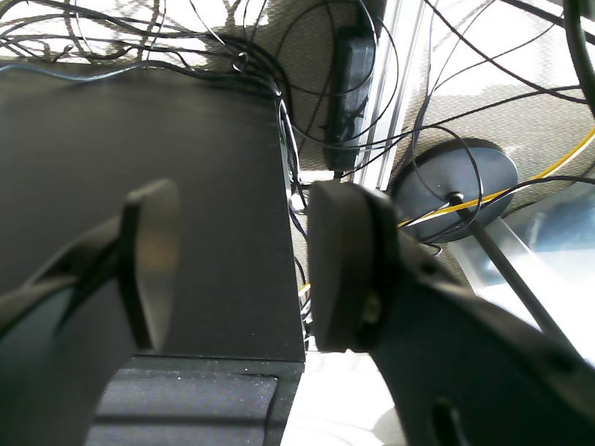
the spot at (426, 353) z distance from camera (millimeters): 82
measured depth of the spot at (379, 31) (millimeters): 565
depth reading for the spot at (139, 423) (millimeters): 266
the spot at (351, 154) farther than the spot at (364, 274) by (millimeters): 565
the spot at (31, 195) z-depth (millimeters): 322
